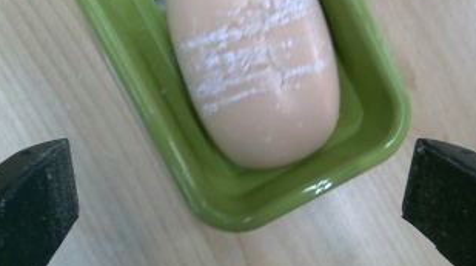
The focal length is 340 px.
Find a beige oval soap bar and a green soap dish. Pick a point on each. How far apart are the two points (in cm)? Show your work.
Beige oval soap bar: at (250, 36), depth ≈ 11.4 cm
Green soap dish: at (239, 197), depth ≈ 13.7 cm
Offset across the image ≈ 5.9 cm
Depth offset = 13.7 − 11.4 = 2.3 cm
Distance = √(offset across the image² + depth offset²) = √(5.9² + 2.3²) = 6.3 cm
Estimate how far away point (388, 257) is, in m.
0.16
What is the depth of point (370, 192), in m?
0.16
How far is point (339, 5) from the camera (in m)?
0.12
